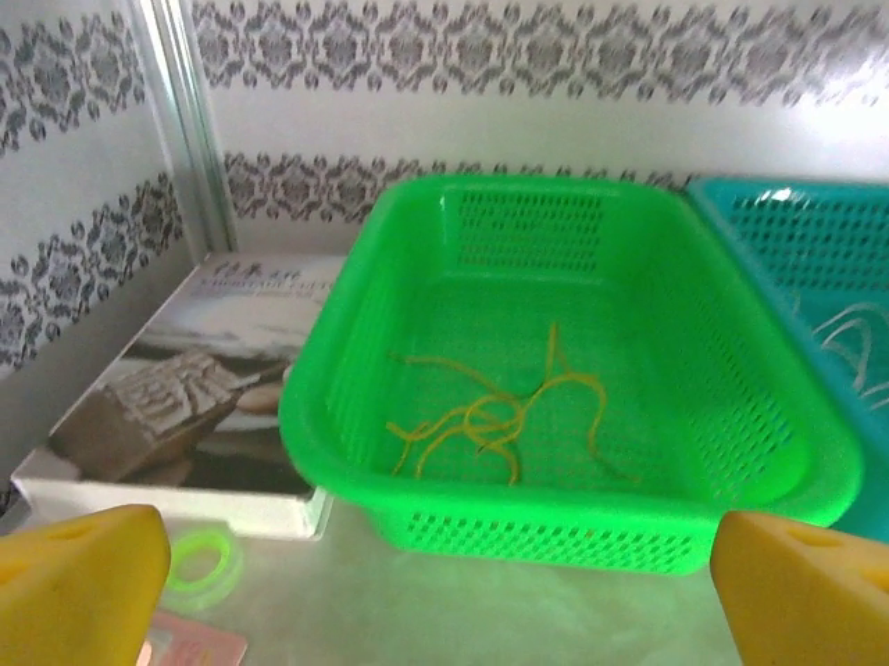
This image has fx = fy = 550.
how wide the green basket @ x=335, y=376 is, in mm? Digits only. 264
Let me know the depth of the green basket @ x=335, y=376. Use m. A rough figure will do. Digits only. 0.31
